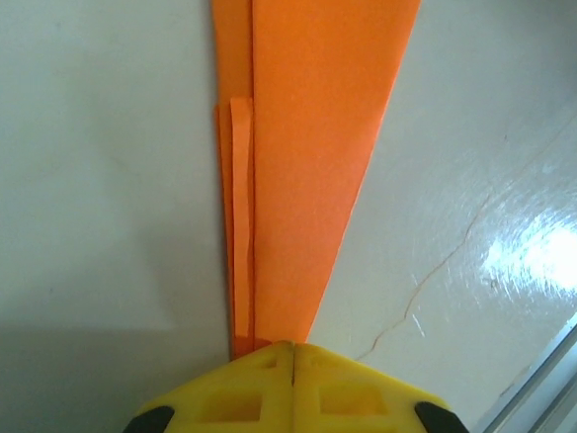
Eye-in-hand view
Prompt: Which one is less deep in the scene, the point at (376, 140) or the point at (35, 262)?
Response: point at (35, 262)

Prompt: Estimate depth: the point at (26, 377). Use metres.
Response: 0.068

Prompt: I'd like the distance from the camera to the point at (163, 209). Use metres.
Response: 0.074

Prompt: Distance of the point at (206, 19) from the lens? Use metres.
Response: 0.071

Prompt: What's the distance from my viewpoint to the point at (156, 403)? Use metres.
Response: 0.065

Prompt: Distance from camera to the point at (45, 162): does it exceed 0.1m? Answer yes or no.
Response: No

